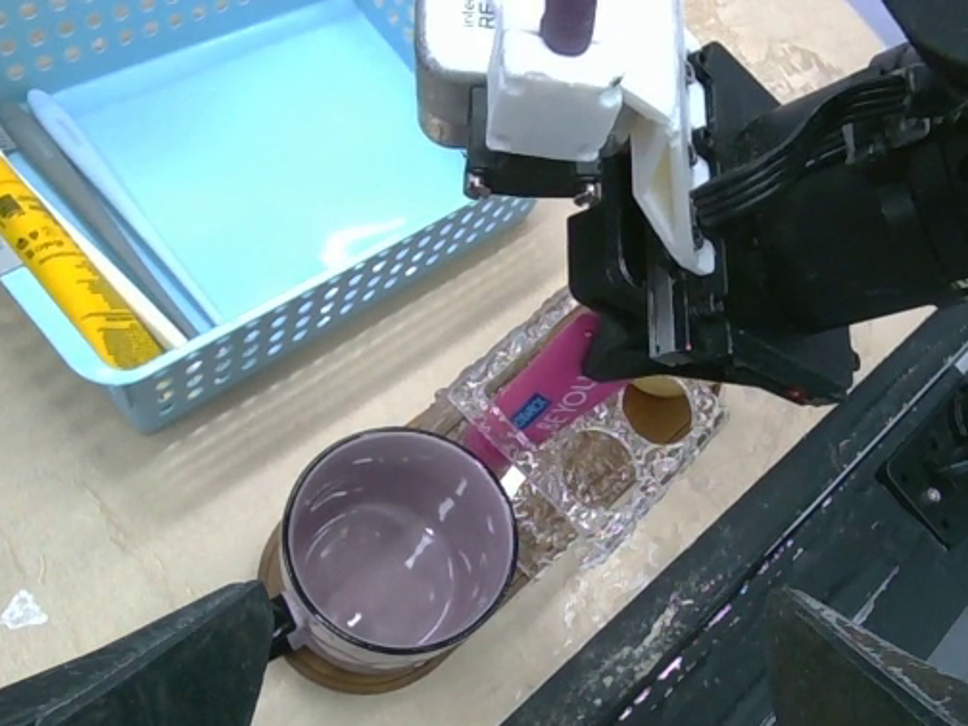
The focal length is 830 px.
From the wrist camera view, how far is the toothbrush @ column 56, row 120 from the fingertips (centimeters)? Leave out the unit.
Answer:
42.6
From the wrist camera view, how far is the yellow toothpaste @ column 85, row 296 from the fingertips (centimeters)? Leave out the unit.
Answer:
33.5
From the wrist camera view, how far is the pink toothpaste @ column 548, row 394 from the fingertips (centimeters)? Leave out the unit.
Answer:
18.9
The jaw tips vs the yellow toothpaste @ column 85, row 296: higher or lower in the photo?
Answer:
lower
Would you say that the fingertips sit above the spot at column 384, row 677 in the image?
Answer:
yes
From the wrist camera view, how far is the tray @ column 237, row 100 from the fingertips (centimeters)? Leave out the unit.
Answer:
44.4
